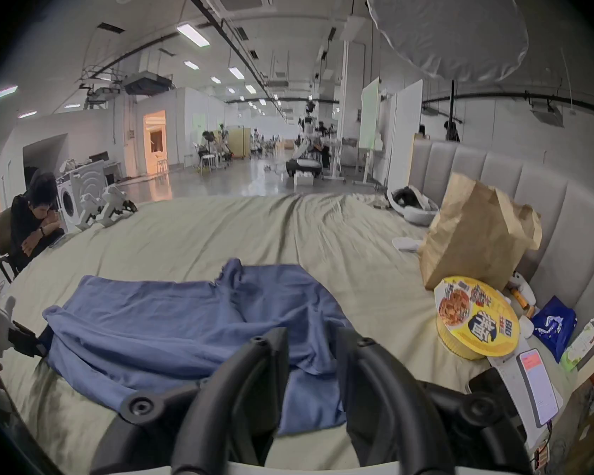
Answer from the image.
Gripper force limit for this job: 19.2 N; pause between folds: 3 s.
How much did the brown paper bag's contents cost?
The photo can't tell us what the contents of the bag cost.
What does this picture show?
A robot's dark grippers are in front of a blue garment on a bed with a light greenish cover, with a paper bag, a yellow food container and other items to the right, and a large indoor workspace behind.
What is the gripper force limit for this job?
The gripper force limit is 19.2 N.
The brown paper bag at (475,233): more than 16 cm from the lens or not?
Yep
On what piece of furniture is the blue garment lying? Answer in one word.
Bed
